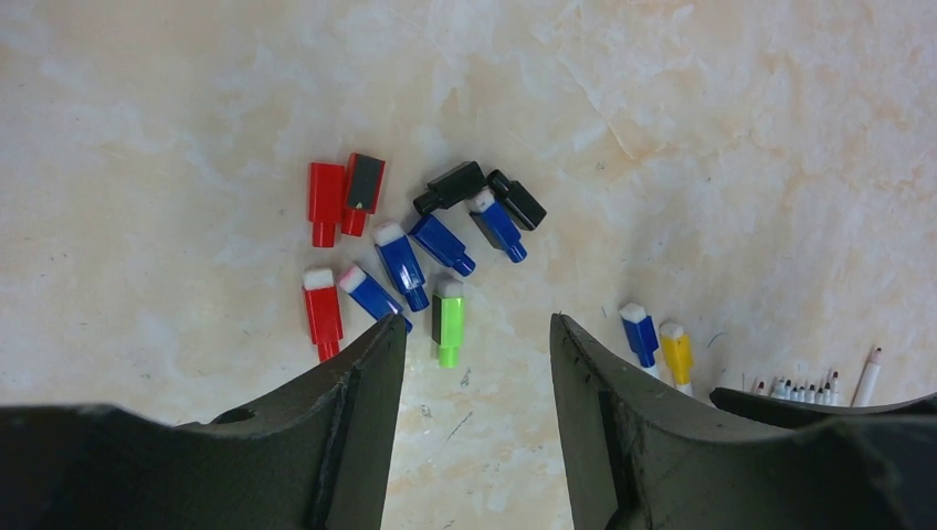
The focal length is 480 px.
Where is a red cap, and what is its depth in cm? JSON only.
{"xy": [326, 173], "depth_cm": 18.8}
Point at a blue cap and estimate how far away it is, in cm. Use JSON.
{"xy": [431, 234], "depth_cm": 21.1}
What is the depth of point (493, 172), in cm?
22.7
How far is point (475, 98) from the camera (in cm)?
22.3
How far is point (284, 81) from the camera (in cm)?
18.7
